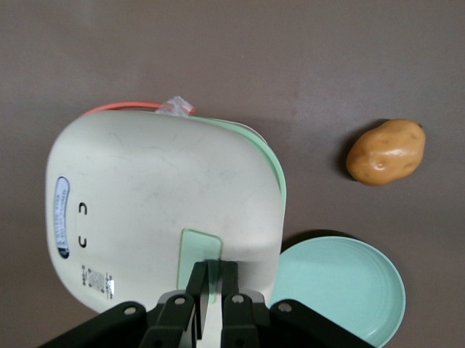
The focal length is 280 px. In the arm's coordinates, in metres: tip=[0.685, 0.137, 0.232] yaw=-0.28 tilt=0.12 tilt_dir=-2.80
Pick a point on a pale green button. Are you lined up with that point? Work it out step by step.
Pale green button: at (200, 252)
Spot straight below the gripper: (218, 270)
Error right in the image ≈ -0.009 m
Error up in the image ≈ 0.011 m
Image right, in the arm's axes = (cos(yaw), sin(yaw)) = (cos(-0.28), sin(-0.28)) = (0.961, -0.276)
Image up, in the arm's axes = (-sin(yaw), cos(yaw)) = (0.276, 0.961)
Move = error right · image right + error up · image up = -0.009 · (0.961, -0.276) + 0.011 · (0.276, 0.961) = (-0.006, 0.013) m
Goal = tip + move = (0.685, 0.137) + (-0.006, 0.013) = (0.679, 0.150) m
Distance to move = √((-0.006)² + 0.013²) = 0.014 m
Lined up (within 0.02 m)? 0.014 < 0.02, so yes
